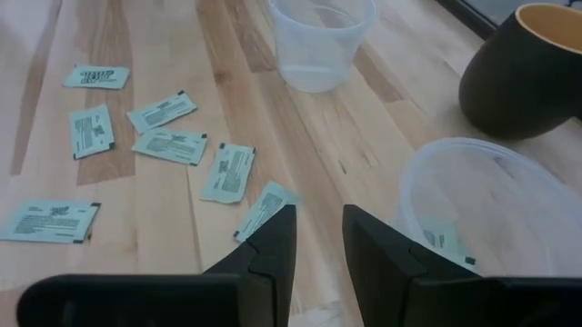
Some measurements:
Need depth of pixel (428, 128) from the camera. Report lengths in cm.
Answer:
Close to 32.0 cm.
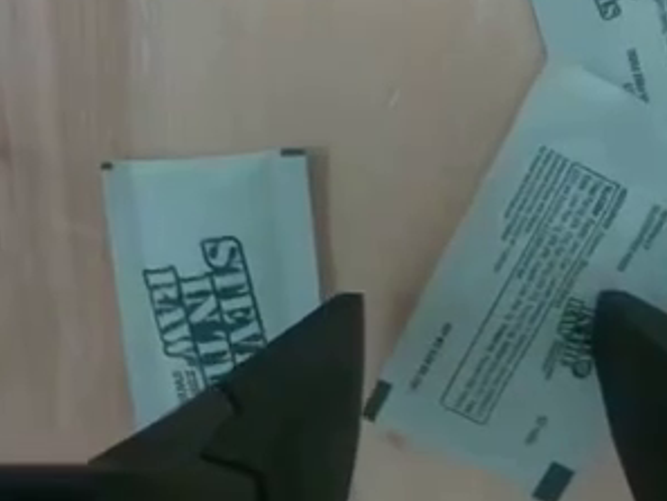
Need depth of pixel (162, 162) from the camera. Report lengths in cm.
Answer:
Close to 12.0 cm.
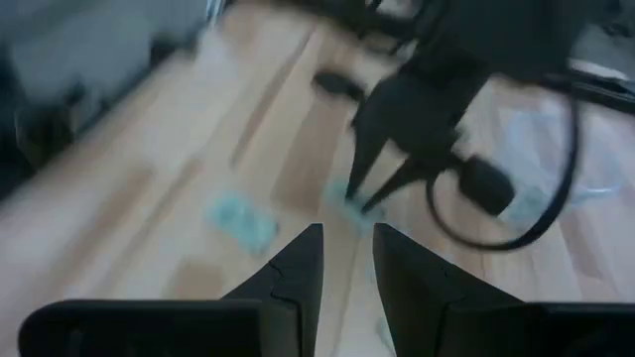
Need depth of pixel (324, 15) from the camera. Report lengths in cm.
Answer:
Close to 57.5 cm.
